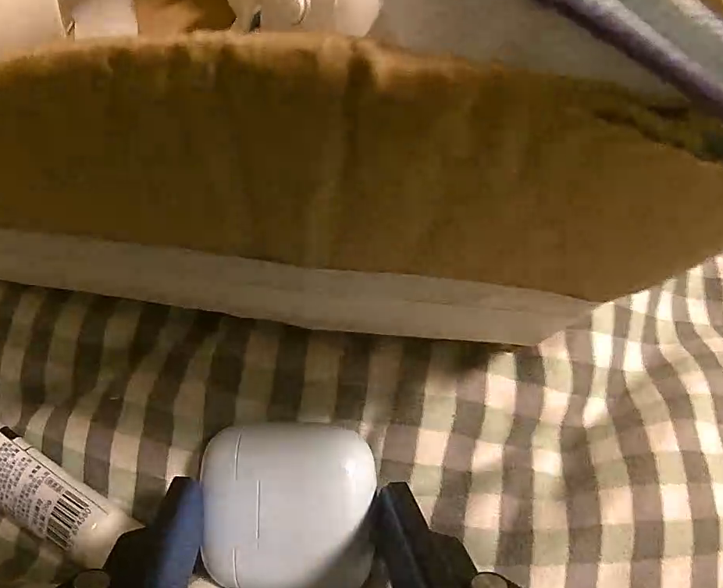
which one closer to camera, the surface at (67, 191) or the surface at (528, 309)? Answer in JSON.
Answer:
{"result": "surface at (67, 191)"}
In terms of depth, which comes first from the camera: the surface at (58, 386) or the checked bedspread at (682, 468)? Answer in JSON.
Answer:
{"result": "checked bedspread at (682, 468)"}
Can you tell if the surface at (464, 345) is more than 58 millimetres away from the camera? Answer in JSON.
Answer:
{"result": true}
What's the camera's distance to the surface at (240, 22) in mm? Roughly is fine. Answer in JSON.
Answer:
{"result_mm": 161}
